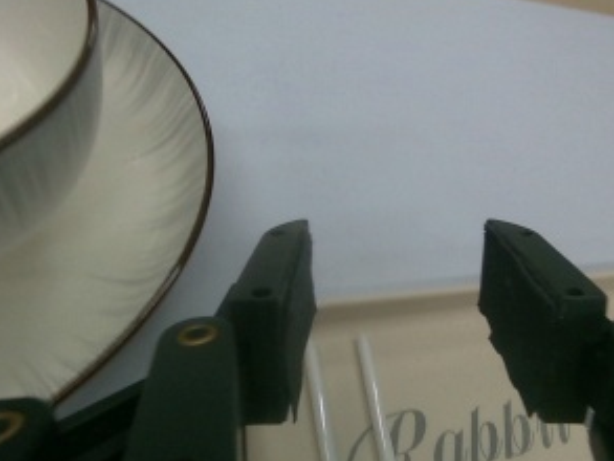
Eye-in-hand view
Input: Tell me which of the sticks @ (371, 394) and the surface at (84, 413) sits nearer to the lens.
Output: the surface at (84, 413)
Input: Please report how much more distance separates the camera from the surface at (434, 237) than from the surface at (15, 378).
Output: ~7.1 centimeters
Input: Nearer to camera: the surface at (470, 133), or the surface at (334, 432)?
Output: the surface at (334, 432)
